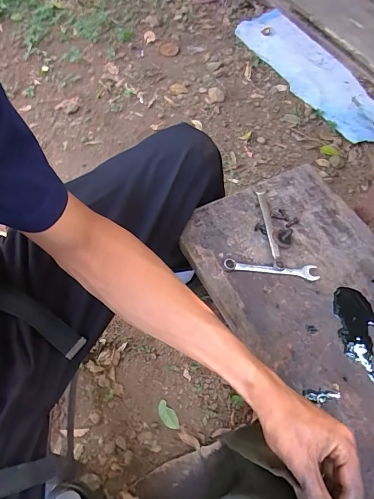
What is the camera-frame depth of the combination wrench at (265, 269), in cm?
53.3
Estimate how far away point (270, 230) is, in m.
0.568
